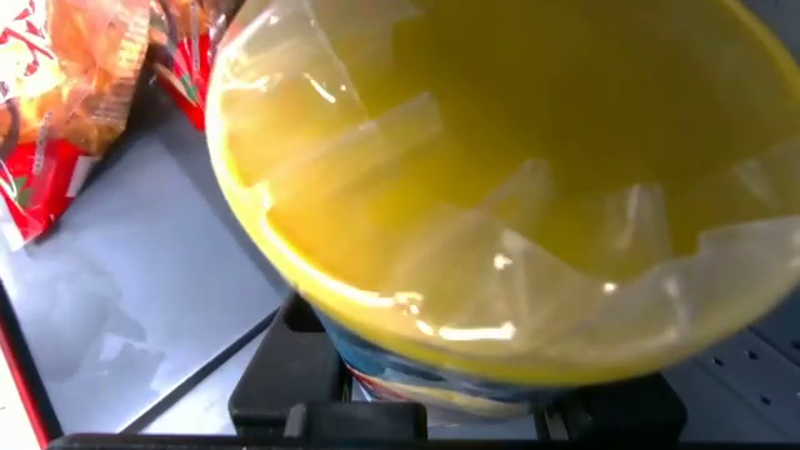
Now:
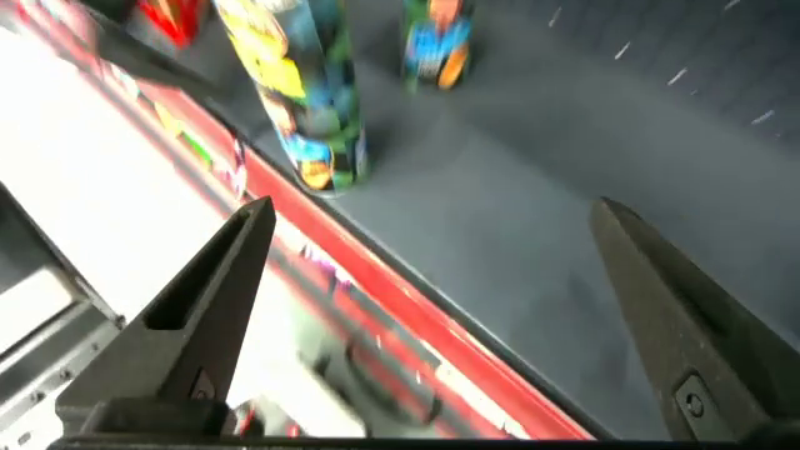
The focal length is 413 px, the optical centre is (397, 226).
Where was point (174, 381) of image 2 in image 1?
on the gripper
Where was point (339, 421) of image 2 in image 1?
out of view
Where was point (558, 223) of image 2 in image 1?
out of view
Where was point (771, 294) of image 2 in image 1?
out of view
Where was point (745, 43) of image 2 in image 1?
out of view
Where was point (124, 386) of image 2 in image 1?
on the gripper
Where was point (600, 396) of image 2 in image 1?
out of view
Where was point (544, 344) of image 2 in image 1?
out of view
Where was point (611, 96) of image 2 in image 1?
out of view
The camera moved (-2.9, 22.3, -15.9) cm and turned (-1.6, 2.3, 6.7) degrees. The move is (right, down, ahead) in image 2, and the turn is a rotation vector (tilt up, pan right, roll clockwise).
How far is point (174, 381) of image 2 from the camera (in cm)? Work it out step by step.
Match in image 1: it moves with the camera, so can't triangulate
Estimated depth ≈ 7.3 cm
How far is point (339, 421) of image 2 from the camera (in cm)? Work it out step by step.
Match in image 1: out of view, so can't triangulate
Estimated depth ≈ 91.7 cm
